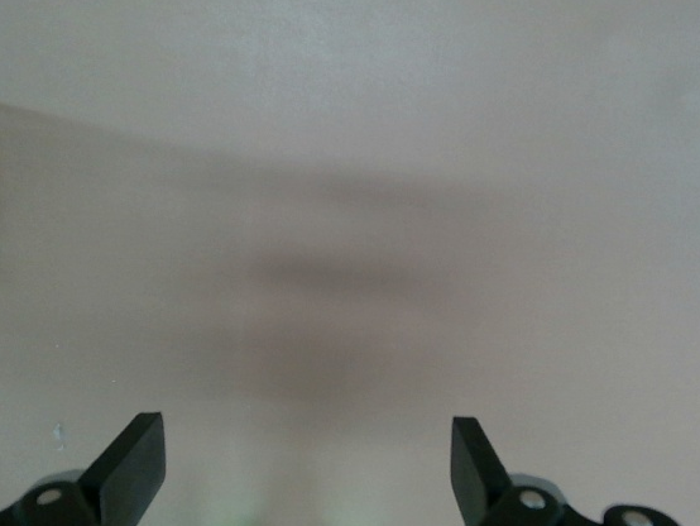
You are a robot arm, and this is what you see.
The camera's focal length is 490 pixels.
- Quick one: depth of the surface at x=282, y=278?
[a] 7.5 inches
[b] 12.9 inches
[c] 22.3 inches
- c
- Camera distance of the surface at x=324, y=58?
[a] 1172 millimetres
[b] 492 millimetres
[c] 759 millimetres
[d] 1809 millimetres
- b
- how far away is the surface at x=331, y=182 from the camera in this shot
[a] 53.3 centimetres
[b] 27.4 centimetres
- a
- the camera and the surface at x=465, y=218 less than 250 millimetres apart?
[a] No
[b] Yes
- a
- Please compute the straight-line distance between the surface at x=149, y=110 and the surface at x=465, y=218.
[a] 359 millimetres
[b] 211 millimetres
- a
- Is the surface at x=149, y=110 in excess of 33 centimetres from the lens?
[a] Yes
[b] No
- a
